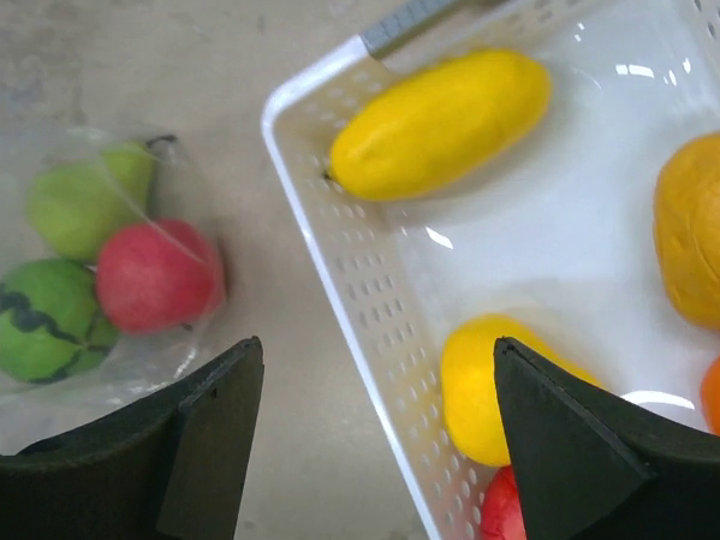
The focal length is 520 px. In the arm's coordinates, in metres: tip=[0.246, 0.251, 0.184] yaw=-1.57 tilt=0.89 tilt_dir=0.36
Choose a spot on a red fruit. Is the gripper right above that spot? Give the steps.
Red fruit: pixel (160, 289)
Spot straight below the gripper: (479, 321)
Offset right in the picture ~ -0.180 m
Offset up in the picture ~ 0.015 m
Picture right, in the arm's axes = (cos(yaw), sin(yaw)) = (cos(-1.57), sin(-1.57)) = (0.001, -1.000)
Picture up, in the arm's axes = (-sin(yaw), cos(yaw)) = (1.000, 0.001)
Move = offset right * picture right + offset up * picture up = -0.180 * (0.001, -1.000) + 0.015 * (1.000, 0.001) = (0.015, 0.180) m
New position = tip + move = (0.246, 0.251) + (0.015, 0.180) = (0.261, 0.431) m
Distance to move = sqrt(0.015**2 + 0.180**2) = 0.181 m
Lined up (within 0.02 m)? 0.181 >= 0.02, so no
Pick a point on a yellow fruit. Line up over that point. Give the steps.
Yellow fruit: pixel (458, 112)
Spot straight below the gripper: (479, 321)
Offset right in the picture ~ -0.003 m
Offset up in the picture ~ 0.099 m
Picture right, in the arm's axes = (cos(yaw), sin(yaw)) = (cos(-1.57), sin(-1.57)) = (0.001, -1.000)
Picture up, in the arm's axes = (-sin(yaw), cos(yaw)) = (1.000, 0.001)
Move = offset right * picture right + offset up * picture up = -0.003 * (0.001, -1.000) + 0.099 * (1.000, 0.001) = (0.099, 0.003) m
New position = tip + move = (0.246, 0.251) + (0.099, 0.003) = (0.345, 0.254) m
Distance to move = sqrt(0.099**2 + 0.003**2) = 0.099 m
Lined up before the move (within 0.02 m)? 0.099 >= 0.02, so no
